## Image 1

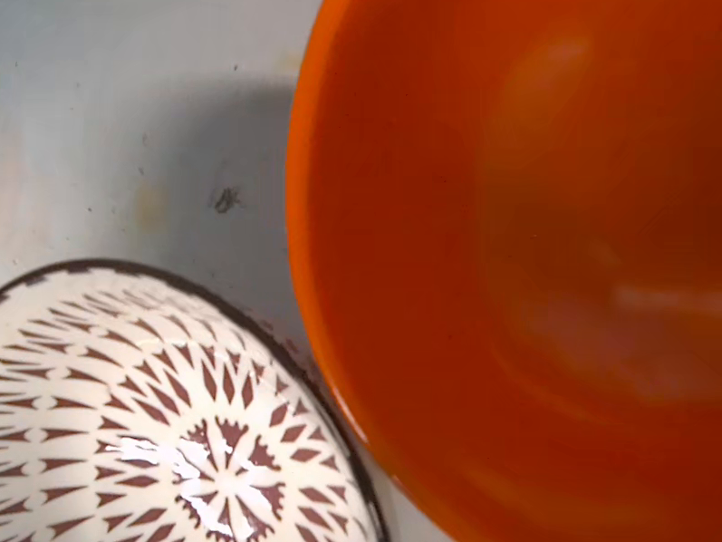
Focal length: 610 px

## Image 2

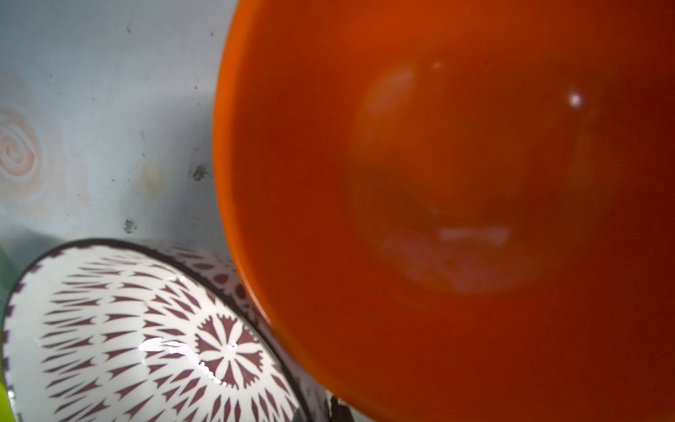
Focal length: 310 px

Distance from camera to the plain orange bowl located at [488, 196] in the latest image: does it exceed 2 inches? Yes
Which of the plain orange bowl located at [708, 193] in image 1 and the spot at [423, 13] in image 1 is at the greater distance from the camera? The plain orange bowl located at [708, 193] in image 1
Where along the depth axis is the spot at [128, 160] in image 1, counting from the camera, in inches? ~6.7 inches
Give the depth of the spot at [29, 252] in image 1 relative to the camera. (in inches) ~7.3 inches
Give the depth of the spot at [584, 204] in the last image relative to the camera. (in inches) ~3.6 inches
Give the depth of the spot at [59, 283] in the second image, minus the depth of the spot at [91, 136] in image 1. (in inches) -3.4 inches
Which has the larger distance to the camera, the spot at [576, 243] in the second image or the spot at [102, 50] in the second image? The spot at [102, 50] in the second image
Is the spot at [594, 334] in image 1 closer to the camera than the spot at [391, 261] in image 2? No
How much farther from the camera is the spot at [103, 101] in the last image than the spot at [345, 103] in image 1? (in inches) 1.4 inches
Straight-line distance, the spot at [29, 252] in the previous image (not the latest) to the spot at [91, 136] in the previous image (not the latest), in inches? ~1.7 inches
